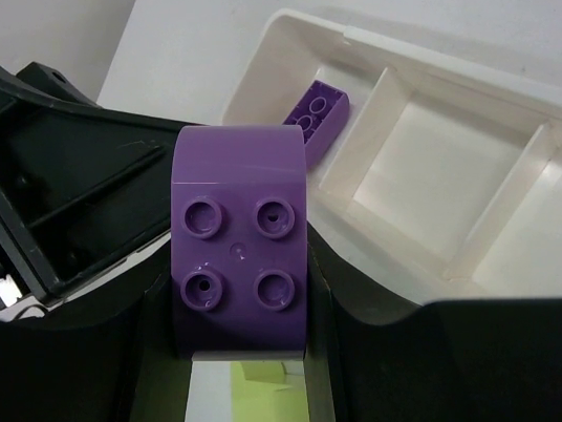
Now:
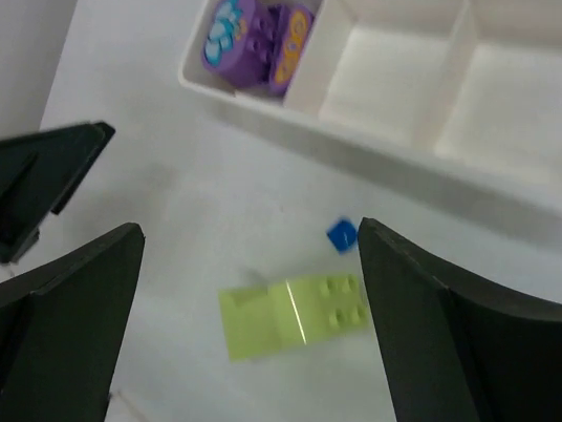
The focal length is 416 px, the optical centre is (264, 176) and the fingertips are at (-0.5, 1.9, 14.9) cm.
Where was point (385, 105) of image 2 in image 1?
[429, 199]
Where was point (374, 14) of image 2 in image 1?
[436, 97]
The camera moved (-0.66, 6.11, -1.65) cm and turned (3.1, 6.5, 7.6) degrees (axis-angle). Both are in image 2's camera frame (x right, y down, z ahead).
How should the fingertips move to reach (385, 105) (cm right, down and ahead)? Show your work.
In image 1: (429, 199)
Lens distortion: small
Corrected for the turn = (429, 199) rotated by (-3.1, -6.5, -7.6) degrees = (380, 202)
Shift in y = 202 - 105 = 97 px
Pixels from centre = 202 - 176 = 26 px
Depth = (focal length * move down - pixels from centre * move ahead) / shift = (416 * 6.11 - 26 * (-1.65)) / 97 = (2541.76 - (-42.9)) / 97 = 2584.66 / 97 = 26.6 cm
Right of the camera = (x - centre x) * depth / focal length = (385 - 264) * 26.6 / 416 = 7.7 cm
Down from the camera = (y - centre y) * depth / focal length = (105 - 176) * 26.6 / 416 = -4.5 cm
From the fingertips = (right, down, depth) - fingertips = (7.7, -4.5, 26.6) - (-0.5, 1.9, 14.9) = (8.2, -6.4, 11.7) cm
Would closing now pinch that exact spot? no
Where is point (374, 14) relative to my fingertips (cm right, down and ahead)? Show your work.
In image 1: (436, 97)
Lens distortion: small
Corrected for the turn = (436, 97) rotated by (-3.1, -6.5, -7.6) degrees = (372, 105)
Shift in y = 105 - 14 = 91 px
Pixels from centre = 105 - 176 = -71 px
Depth = (focal length * move down - pixels from centre * move ahead) / shift = (416 * 6.11 - (-71) * (-1.65)) / 91 = (2541.76 - 117.15) / 91 = 2424.61 / 91 = 26.6 cm
Right of the camera = (x - centre x) * depth / focal length = (374 - 264) * 26.6 / 416 = 7.0 cm
Down from the camera = (y - centre y) * depth / focal length = (14 - 176) * 26.6 / 416 = -10.4 cm
From the fingertips = (right, down, depth) - fingertips = (7.0, -10.4, 26.6) - (-0.5, 1.9, 14.9) = (7.5, -12.3, 11.7) cm
Would closing now pinch that exact spot? no
